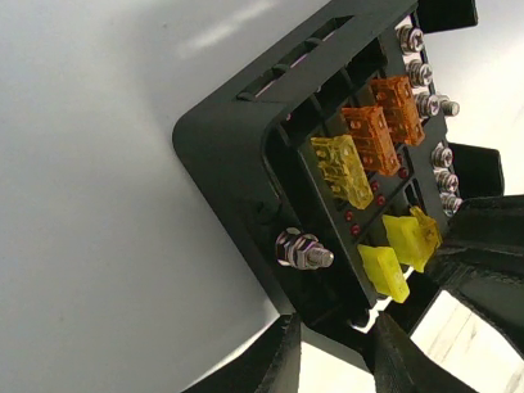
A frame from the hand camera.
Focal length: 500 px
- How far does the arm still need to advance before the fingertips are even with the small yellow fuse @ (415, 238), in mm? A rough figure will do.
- 14 mm
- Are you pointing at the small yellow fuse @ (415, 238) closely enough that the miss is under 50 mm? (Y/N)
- Y
